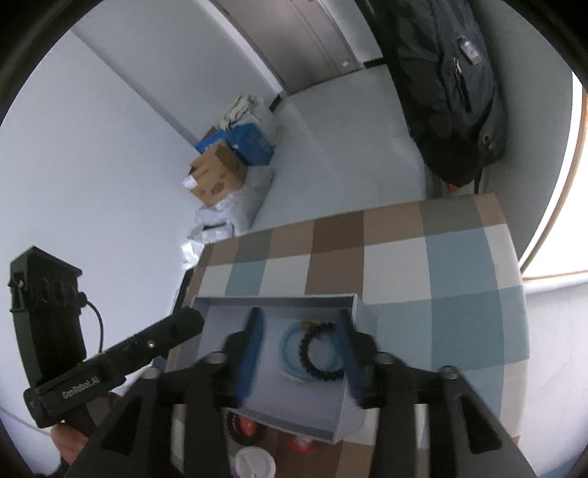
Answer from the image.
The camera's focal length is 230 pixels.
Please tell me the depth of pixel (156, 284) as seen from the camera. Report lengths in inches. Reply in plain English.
Pixel (156, 284) is at a depth of 36.4 inches.

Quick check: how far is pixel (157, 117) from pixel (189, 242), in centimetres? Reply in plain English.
The real-world distance between pixel (157, 117) and pixel (189, 242) is approximately 74.6 centimetres.

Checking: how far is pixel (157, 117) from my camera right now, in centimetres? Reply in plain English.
Along the camera's viewing axis, pixel (157, 117) is 88.8 centimetres out.

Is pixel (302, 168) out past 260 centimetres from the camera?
no

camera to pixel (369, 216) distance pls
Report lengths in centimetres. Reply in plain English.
The camera sees pixel (369, 216) at a depth of 24.0 centimetres.

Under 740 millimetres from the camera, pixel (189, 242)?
no

